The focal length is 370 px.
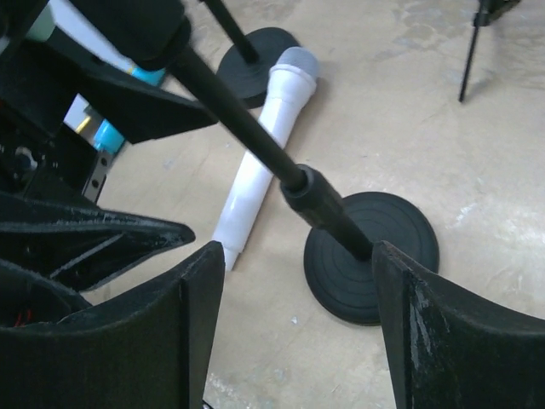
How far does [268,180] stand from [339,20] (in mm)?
215

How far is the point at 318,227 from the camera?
0.697 ft

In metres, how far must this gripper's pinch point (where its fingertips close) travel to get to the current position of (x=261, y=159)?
0.040

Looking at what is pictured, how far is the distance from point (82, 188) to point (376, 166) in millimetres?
233

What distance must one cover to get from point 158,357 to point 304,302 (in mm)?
240

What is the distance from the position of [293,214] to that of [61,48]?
0.700ft

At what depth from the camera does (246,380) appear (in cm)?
30.8

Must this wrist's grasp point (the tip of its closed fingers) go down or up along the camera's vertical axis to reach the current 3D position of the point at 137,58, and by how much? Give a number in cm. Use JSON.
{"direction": "up", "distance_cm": 5.7}

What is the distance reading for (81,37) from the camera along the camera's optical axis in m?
0.510

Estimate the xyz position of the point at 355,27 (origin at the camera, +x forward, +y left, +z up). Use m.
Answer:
(0.406, -0.093, 0.196)

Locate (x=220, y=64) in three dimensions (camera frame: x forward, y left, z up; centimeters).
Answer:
(46.0, 6.2, 17.1)

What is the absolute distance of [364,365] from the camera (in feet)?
0.883

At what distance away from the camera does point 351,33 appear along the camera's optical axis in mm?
406

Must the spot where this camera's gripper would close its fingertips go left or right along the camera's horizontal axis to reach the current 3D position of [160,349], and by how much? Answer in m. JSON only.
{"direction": "left", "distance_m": 0.035}

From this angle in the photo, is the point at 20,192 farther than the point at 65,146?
No

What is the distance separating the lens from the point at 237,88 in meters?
0.431

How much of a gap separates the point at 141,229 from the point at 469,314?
16.4 centimetres

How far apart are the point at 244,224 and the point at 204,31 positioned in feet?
1.087

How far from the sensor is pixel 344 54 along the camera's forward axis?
399 millimetres

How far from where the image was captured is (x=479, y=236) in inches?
10.47

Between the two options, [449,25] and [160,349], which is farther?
[449,25]

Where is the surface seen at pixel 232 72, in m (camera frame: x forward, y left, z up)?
(0.442, 0.046, 0.155)

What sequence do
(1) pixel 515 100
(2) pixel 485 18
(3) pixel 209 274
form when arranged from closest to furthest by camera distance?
(3) pixel 209 274, (1) pixel 515 100, (2) pixel 485 18

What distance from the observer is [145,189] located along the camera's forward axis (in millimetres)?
458

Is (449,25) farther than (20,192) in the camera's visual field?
Yes

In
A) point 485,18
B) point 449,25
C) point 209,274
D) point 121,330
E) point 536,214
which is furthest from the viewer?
point 449,25

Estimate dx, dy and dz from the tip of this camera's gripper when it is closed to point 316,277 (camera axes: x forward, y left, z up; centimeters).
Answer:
(15.2, -2.6, -4.2)
